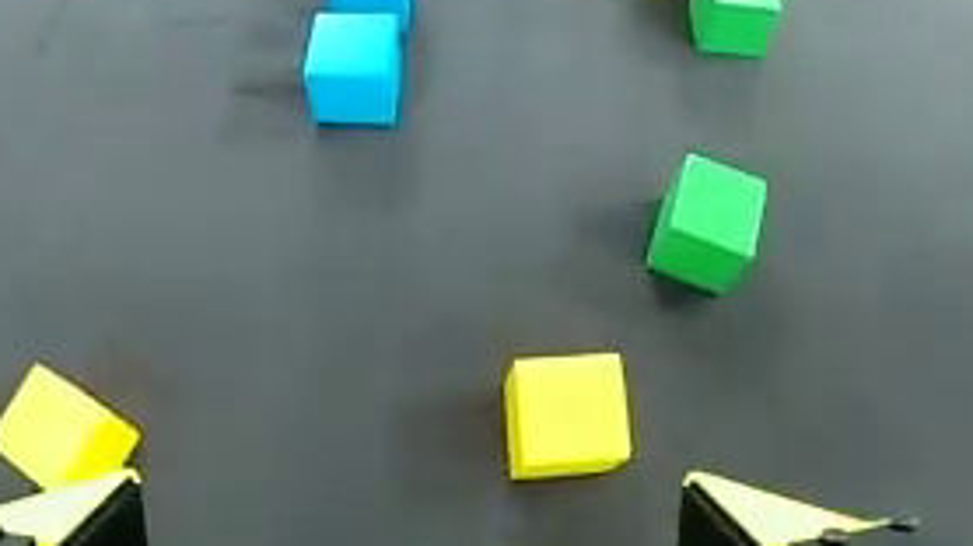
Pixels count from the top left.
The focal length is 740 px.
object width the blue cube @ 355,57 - 3 centimetres
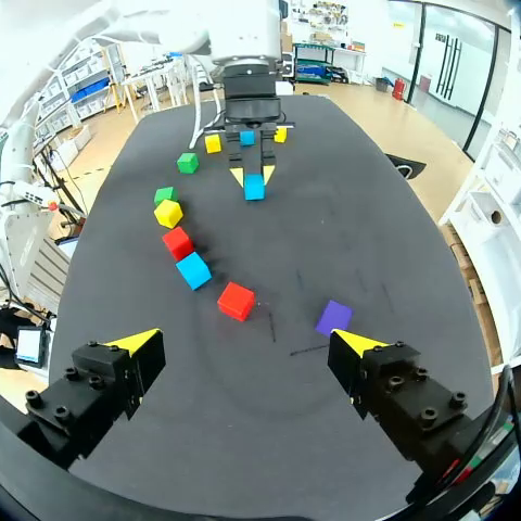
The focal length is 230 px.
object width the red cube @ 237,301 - 3 centimetres
